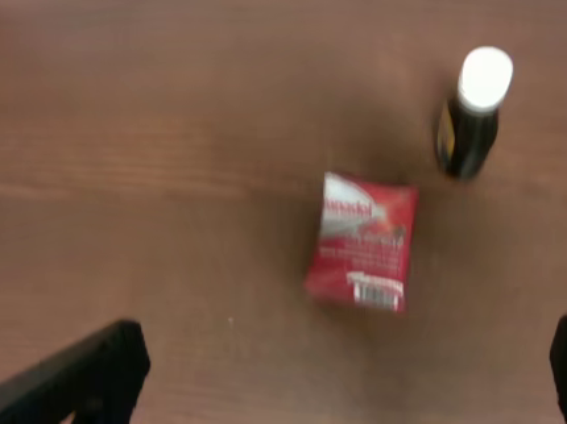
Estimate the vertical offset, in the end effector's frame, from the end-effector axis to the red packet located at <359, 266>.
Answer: 10.1 cm down
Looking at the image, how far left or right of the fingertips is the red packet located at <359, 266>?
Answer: 1.4 cm right
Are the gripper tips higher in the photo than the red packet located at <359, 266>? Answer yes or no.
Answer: No
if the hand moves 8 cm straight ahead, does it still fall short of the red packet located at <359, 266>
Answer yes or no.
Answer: Yes
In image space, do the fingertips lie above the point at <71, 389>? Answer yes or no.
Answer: Yes
